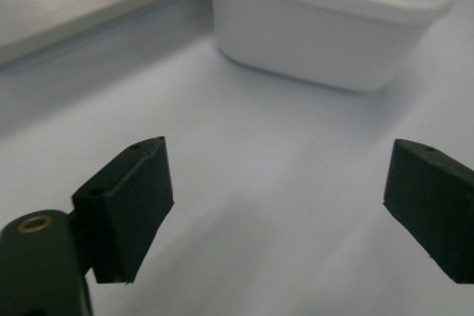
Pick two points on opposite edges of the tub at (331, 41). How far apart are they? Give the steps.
True size: about 11.1 cm
Opposite edges: (218, 45), (415, 45)
Size in the image = 415 - 218 = 197 px
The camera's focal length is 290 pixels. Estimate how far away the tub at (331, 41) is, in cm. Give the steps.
Depth = focal length * true size / size in the image = 290 * 11.1 / 197 = 16.3 cm
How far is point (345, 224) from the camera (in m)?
0.14
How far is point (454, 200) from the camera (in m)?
0.08
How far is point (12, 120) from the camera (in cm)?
14.9
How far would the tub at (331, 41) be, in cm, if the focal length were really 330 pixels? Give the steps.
Depth = focal length * true size / size in the image = 330 * 11.1 / 197 = 18.6 cm
